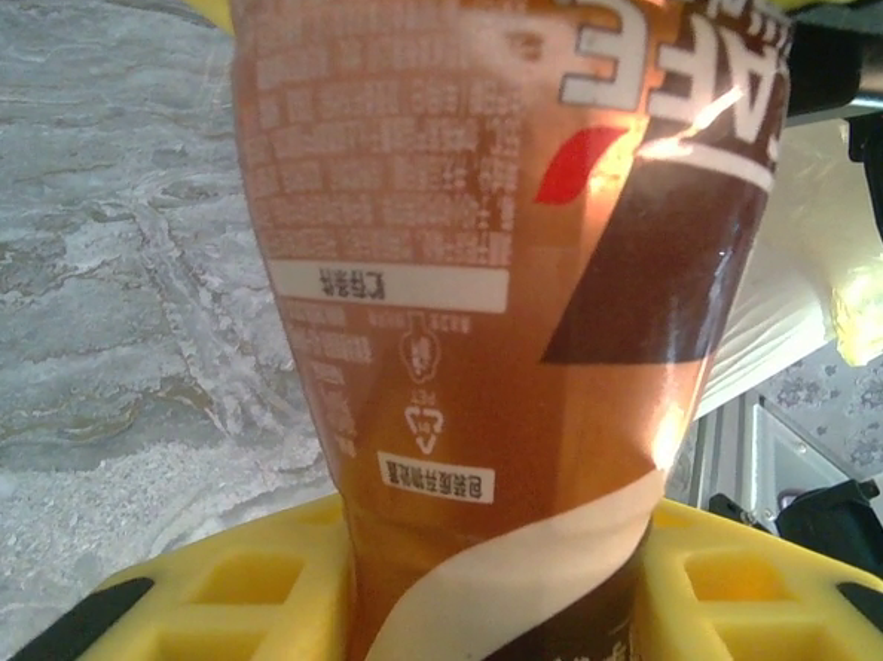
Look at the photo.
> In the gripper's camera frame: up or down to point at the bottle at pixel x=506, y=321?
up
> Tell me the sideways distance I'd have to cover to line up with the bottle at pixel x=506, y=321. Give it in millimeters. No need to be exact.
1 to the right
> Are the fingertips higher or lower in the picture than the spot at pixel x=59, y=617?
higher
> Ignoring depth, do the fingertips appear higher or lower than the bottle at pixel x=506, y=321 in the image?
lower
